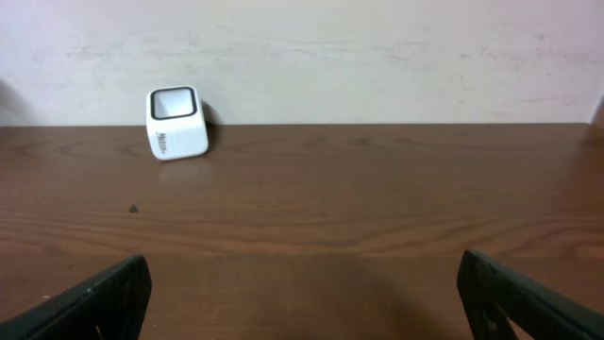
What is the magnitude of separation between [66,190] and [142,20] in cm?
30.7

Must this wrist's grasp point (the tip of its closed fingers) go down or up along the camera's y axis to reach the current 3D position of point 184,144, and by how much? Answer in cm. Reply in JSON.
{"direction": "up", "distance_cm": 7.4}

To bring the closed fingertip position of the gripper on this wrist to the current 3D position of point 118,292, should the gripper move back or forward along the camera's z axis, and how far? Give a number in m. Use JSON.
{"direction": "back", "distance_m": 0.017}

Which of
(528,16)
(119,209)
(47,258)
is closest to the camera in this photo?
(47,258)

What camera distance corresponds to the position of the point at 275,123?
610 millimetres

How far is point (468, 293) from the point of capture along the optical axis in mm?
90

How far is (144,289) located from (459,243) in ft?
1.062

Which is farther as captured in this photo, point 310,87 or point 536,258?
point 310,87

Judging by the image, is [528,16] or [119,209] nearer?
[119,209]

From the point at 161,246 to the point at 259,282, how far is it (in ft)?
0.396

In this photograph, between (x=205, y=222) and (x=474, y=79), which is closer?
(x=205, y=222)

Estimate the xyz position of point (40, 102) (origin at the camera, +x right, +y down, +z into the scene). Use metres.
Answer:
(-0.519, -0.133, 0.607)

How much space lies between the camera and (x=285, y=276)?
0.294m

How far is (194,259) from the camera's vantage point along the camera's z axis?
0.315 meters

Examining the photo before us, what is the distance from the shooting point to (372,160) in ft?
1.576

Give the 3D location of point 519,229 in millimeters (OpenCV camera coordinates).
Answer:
(249, 69, 343)

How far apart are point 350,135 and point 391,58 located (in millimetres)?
152

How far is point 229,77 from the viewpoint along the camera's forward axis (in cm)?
56.7

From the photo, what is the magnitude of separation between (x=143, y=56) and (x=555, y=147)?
735 mm

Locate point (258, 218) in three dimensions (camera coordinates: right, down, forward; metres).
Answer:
(-0.049, 0.060, 0.367)

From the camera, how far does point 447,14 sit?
498mm

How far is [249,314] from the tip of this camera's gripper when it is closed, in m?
0.193

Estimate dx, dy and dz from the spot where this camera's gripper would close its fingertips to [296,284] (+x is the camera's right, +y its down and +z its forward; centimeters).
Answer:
(-0.2, 7.3, 19.0)

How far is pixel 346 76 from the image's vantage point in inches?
21.94

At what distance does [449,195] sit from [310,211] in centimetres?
18.6

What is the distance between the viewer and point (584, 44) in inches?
20.31

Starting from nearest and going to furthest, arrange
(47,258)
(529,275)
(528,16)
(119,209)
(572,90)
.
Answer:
(529,275) < (47,258) < (119,209) < (528,16) < (572,90)
